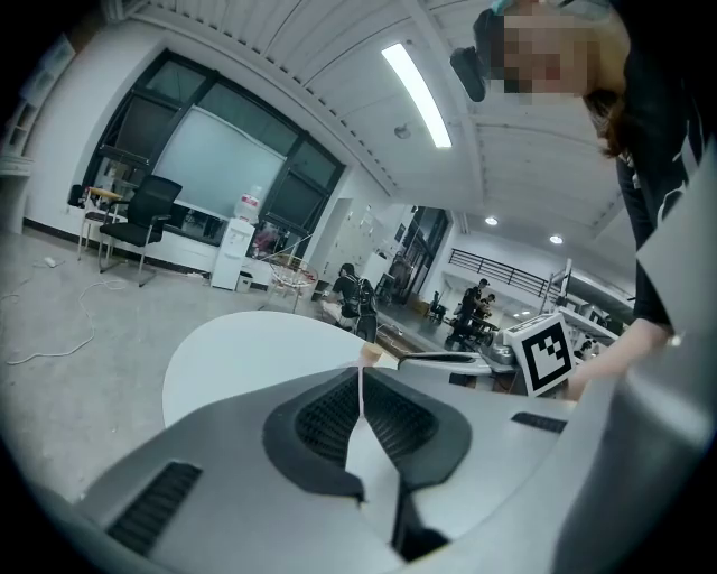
Input: Figure out whether the point at (457, 155) or the point at (418, 218) is nearer the camera.
1) the point at (457, 155)
2) the point at (418, 218)
Output: 1
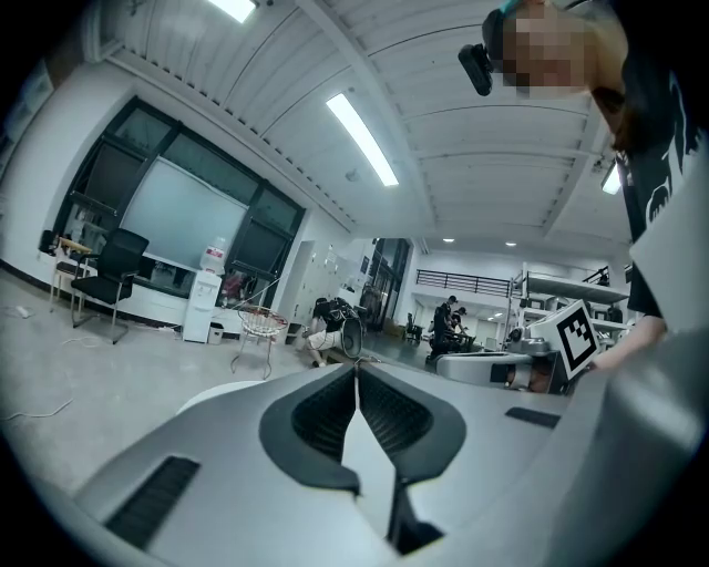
Input: Figure out whether the point at (259, 318) or the point at (390, 315) is nearer the camera.
1) the point at (259, 318)
2) the point at (390, 315)
Output: 1
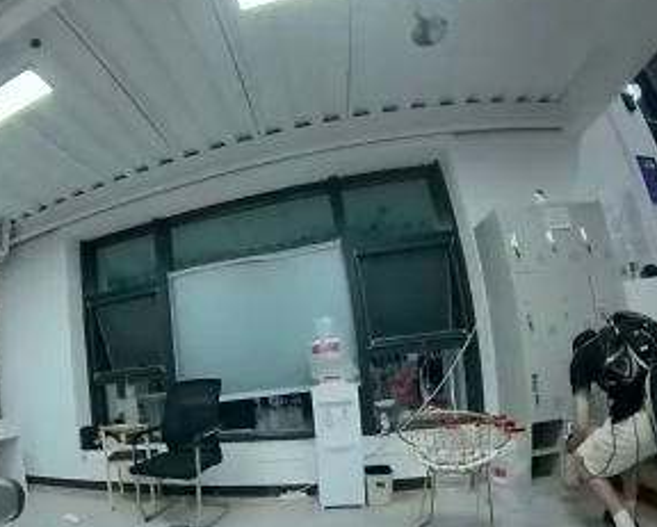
Input: Figure out whether the point at (439, 110) or the point at (153, 503) is nearer the camera.
1) the point at (439, 110)
2) the point at (153, 503)
Output: 2
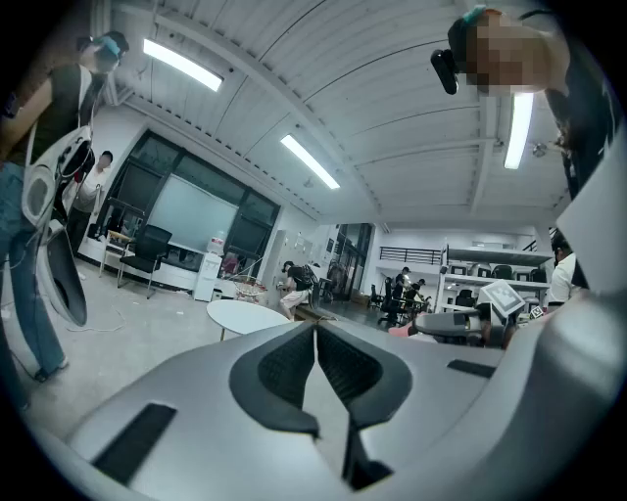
Input: Figure out whether the point at (358, 206) or the point at (234, 325) is nearer the camera.
1) the point at (358, 206)
2) the point at (234, 325)
Output: 2
